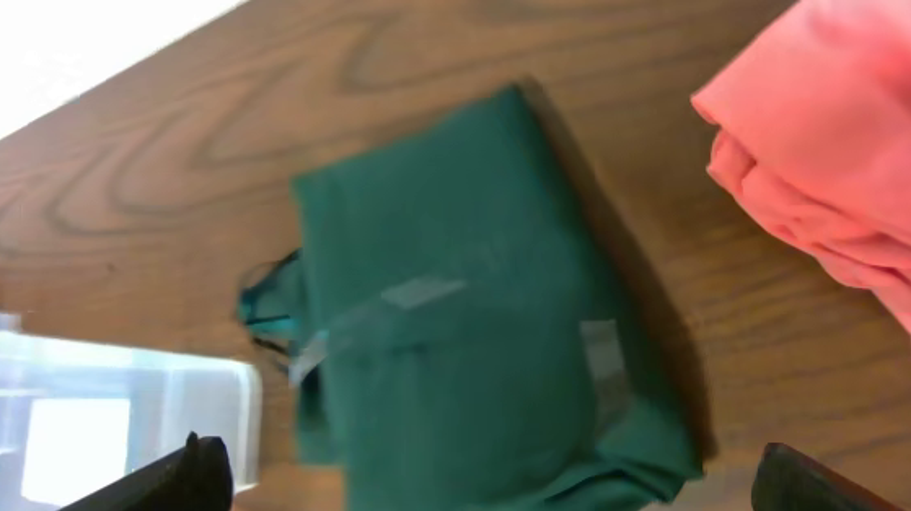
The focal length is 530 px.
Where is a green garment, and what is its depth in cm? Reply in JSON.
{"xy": [465, 373], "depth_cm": 17.9}
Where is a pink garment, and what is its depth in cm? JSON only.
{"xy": [888, 194], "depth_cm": 14.0}
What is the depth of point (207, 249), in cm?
33.2
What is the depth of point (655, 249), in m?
0.201
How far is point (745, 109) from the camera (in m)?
0.160
